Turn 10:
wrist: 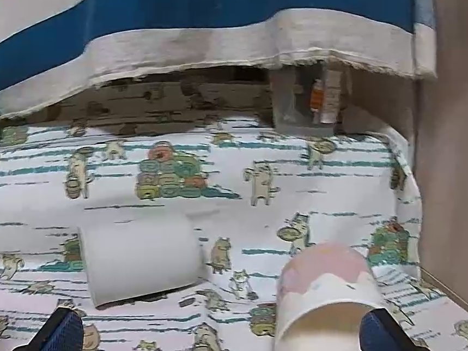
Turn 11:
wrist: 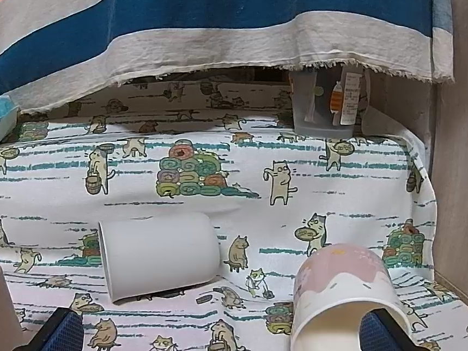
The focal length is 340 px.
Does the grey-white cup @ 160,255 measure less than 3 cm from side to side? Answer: no
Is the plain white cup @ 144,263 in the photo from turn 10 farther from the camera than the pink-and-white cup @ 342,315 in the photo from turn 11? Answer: yes
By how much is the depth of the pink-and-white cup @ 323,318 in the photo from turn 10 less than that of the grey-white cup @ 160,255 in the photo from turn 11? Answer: 6.5 cm
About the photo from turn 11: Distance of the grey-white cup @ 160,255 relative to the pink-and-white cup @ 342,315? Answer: around 16.8 cm
